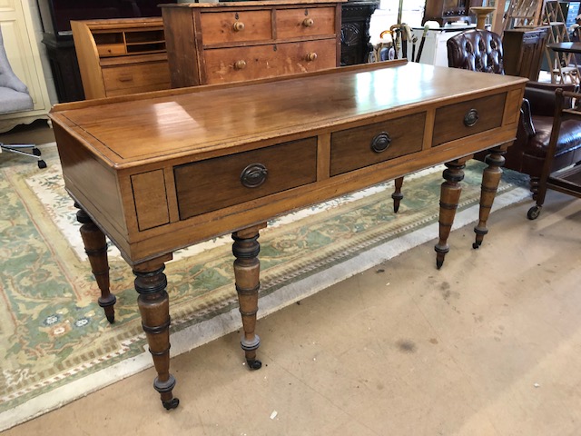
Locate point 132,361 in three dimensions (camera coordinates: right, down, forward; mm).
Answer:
(-549, 498, 1687)

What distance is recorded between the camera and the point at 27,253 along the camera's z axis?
234 centimetres

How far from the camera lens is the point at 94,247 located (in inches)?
67.0

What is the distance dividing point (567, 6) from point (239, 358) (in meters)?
8.03

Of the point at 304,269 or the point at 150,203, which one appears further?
the point at 304,269

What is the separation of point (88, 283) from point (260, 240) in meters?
0.83

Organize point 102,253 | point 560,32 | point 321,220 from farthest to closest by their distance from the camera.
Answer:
point 560,32 > point 321,220 > point 102,253

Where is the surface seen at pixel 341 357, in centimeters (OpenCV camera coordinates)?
(18, 49, 171)

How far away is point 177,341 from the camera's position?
179cm

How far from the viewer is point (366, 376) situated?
1.63 m

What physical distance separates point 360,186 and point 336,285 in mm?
672

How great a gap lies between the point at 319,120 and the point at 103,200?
631 millimetres

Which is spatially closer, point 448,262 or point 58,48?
point 448,262

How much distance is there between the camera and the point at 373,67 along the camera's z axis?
2.20 metres

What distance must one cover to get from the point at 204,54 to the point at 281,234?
99 centimetres

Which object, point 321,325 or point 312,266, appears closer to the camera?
point 321,325

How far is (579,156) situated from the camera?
9.61ft

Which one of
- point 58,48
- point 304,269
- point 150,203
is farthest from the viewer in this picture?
point 58,48

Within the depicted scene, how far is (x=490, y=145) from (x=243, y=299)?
1.20 meters

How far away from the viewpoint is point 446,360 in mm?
1697

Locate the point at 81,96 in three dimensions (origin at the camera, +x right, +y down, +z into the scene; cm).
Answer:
(-184, -106, 425)

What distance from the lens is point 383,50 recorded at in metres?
5.24

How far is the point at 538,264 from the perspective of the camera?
2266mm
